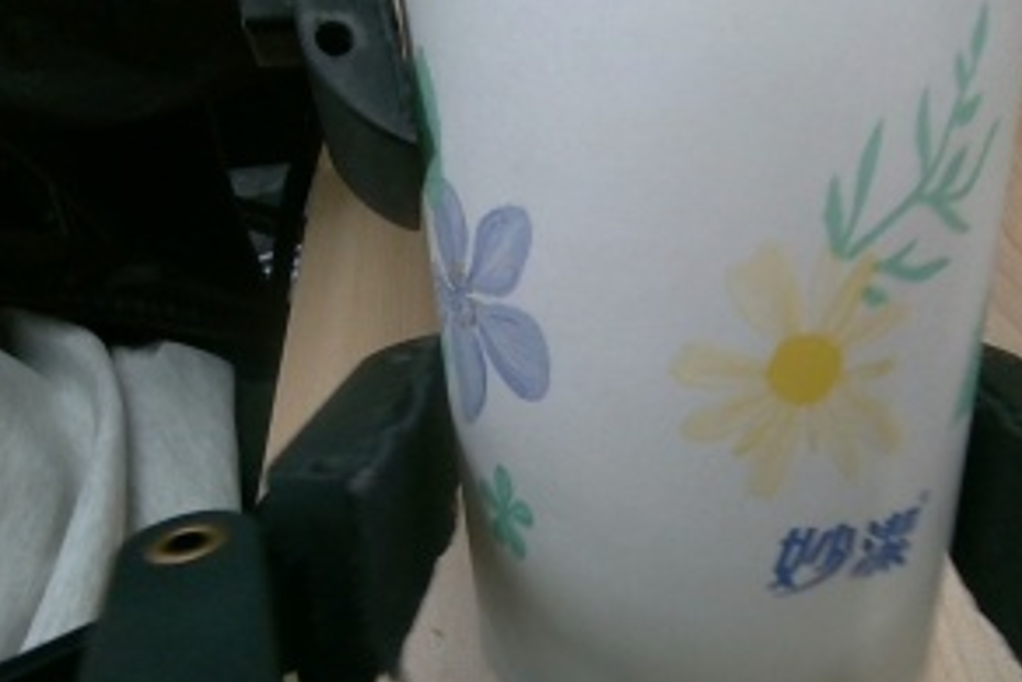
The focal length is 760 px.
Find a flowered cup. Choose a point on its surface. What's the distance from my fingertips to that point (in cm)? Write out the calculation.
Where the fingertips would meet: at (681, 390), depth ≈ 11.2 cm
Flowered cup: at (722, 96), depth ≈ 5.5 cm
Forward = object depth - fingertip depth = 5.5 - 11.2 = -5.7 cm
Right of the fingertips ≈ -0.1 cm
Down from the fingertips ≈ -2.5 cm
Straight-line distance = √(forward² + right² + down²) = √((-5.7)² + (-0.1)² + (-2.5)²) = 6.2 cm
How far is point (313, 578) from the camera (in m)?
0.07
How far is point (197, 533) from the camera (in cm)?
6.7
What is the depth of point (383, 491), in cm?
6.9
